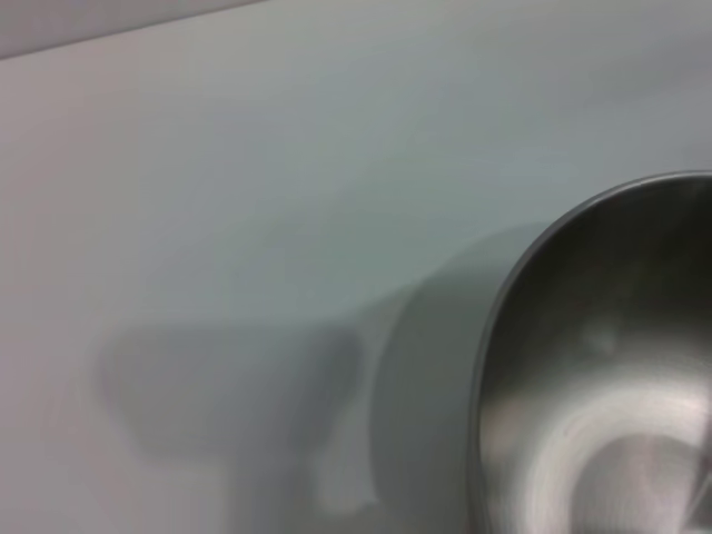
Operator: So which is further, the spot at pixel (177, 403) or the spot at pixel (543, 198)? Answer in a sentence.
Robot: Between the spot at pixel (177, 403) and the spot at pixel (543, 198), the one lying at greater depth is the spot at pixel (543, 198).
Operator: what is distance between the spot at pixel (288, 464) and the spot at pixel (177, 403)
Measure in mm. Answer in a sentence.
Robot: The distance of the spot at pixel (288, 464) from the spot at pixel (177, 403) is about 56 millimetres.
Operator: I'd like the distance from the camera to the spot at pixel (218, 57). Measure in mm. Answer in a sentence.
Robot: The camera is separated from the spot at pixel (218, 57) by 412 millimetres.
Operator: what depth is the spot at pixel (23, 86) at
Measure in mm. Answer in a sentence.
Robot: The estimated depth of the spot at pixel (23, 86) from the camera is 383 millimetres.
